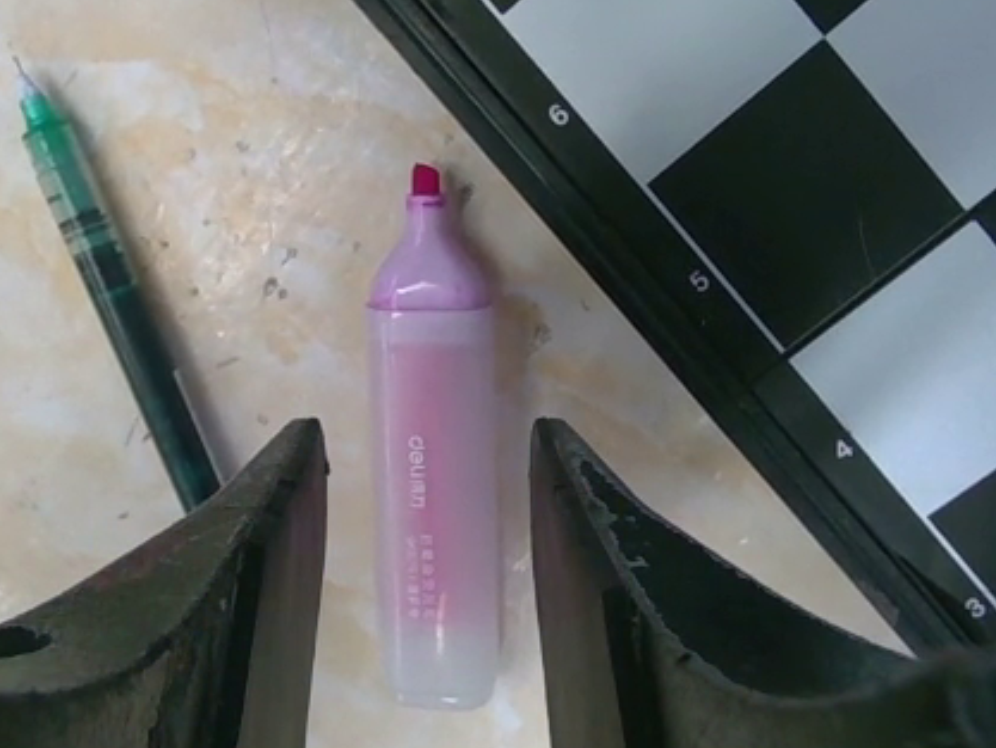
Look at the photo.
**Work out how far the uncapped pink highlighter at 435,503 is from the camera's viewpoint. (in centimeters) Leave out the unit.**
19.0

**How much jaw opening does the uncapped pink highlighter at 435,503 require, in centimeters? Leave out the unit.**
2.3

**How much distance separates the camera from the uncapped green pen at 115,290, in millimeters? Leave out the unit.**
196

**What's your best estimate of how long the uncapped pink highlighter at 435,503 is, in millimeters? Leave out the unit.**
102

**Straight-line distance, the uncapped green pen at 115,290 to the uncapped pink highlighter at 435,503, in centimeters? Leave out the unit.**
7.3

